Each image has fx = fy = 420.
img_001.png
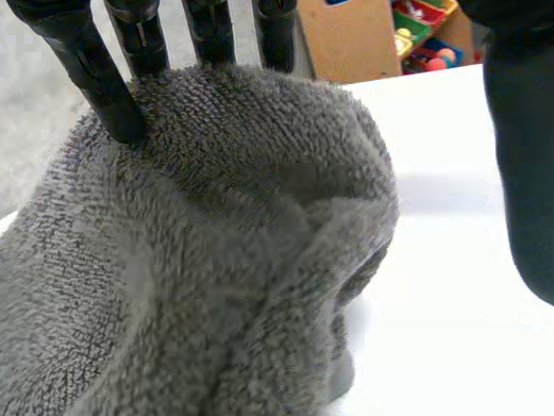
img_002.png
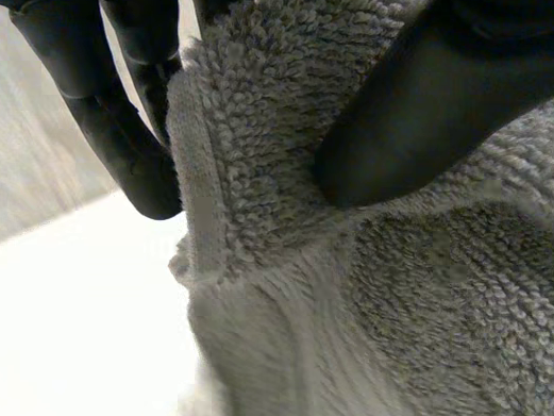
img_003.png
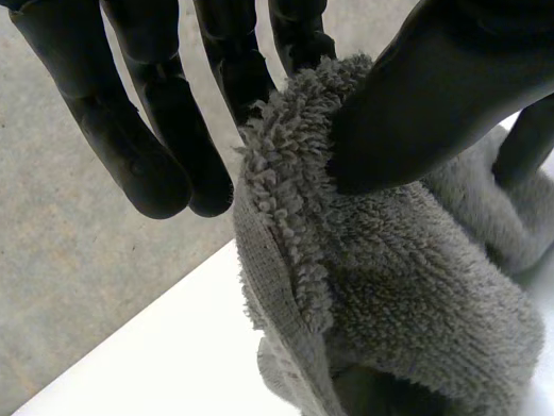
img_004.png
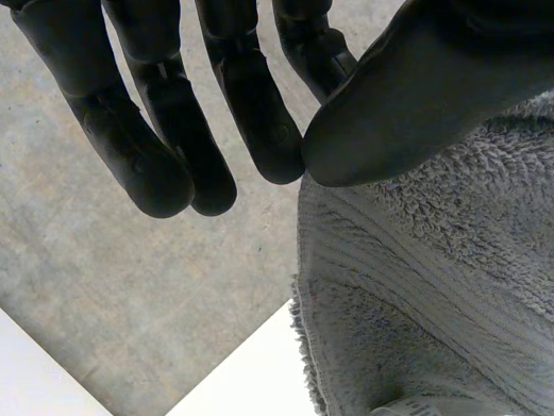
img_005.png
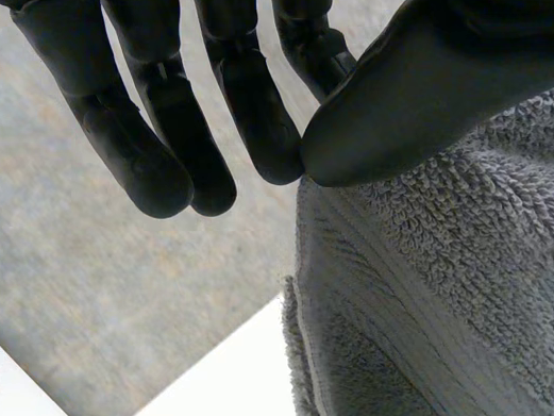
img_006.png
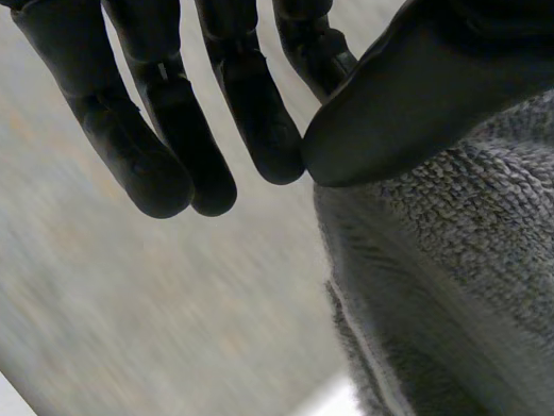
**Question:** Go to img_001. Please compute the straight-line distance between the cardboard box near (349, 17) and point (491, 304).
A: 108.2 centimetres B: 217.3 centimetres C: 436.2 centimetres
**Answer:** A: 108.2 centimetres

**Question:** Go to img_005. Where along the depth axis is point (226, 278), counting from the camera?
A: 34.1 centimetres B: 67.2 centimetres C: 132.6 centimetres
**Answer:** B: 67.2 centimetres

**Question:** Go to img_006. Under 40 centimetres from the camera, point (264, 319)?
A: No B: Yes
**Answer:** A: No

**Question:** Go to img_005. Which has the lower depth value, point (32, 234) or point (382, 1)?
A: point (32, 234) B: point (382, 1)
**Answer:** A: point (32, 234)

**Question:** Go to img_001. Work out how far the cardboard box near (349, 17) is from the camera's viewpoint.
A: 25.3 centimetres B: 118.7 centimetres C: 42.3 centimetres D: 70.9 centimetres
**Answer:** B: 118.7 centimetres

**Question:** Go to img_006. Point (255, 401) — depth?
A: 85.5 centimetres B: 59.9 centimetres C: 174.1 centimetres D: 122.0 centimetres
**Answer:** B: 59.9 centimetres

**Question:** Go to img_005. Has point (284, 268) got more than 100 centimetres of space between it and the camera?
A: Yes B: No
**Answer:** B: No

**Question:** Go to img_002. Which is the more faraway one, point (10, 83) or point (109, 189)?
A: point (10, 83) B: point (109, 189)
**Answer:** B: point (109, 189)

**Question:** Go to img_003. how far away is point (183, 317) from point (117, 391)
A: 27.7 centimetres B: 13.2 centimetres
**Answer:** B: 13.2 centimetres

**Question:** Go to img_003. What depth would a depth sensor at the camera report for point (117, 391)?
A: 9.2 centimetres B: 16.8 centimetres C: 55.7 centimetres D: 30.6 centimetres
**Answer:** C: 55.7 centimetres

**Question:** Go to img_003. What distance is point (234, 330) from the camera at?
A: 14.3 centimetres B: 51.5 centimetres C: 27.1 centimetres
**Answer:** B: 51.5 centimetres

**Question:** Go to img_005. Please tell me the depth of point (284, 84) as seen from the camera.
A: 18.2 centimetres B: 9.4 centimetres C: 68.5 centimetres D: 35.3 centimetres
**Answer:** C: 68.5 centimetres

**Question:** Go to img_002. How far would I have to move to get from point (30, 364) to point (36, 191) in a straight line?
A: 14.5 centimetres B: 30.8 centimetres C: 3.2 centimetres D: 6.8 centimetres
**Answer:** B: 30.8 centimetres

